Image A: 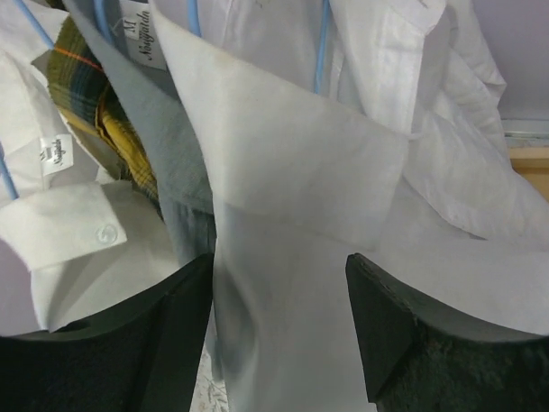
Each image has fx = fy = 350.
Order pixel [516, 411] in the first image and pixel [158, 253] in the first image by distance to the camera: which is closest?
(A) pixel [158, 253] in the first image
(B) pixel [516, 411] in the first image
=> (B) pixel [516, 411] in the first image
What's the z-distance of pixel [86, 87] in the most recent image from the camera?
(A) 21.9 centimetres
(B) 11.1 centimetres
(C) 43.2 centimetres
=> (A) 21.9 centimetres
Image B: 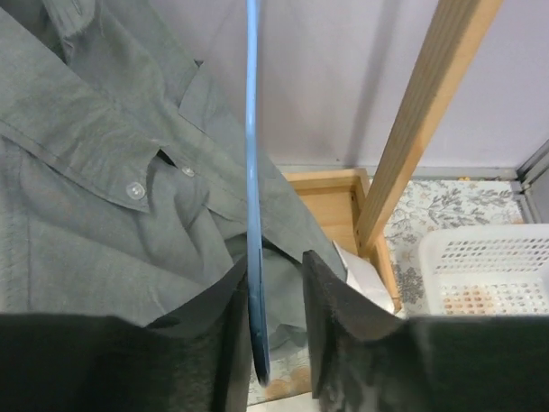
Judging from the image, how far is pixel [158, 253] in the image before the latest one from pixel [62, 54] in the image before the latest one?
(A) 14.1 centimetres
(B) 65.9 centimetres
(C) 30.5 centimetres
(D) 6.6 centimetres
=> (A) 14.1 centimetres
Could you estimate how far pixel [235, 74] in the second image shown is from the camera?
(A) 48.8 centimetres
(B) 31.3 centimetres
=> (A) 48.8 centimetres
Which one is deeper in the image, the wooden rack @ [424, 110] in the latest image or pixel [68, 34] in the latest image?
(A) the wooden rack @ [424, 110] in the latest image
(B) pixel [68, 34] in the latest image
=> (A) the wooden rack @ [424, 110] in the latest image
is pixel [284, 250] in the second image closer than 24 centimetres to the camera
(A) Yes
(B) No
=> (B) No
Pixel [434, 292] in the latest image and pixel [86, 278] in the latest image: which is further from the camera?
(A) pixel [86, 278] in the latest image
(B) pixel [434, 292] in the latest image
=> (B) pixel [434, 292] in the latest image
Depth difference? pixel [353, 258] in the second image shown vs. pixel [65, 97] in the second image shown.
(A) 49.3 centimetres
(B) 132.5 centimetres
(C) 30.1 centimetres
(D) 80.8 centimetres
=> (C) 30.1 centimetres
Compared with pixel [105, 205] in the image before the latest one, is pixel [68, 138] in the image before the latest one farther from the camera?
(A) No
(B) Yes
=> (B) Yes
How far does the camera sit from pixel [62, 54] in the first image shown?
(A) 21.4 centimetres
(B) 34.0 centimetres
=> (A) 21.4 centimetres
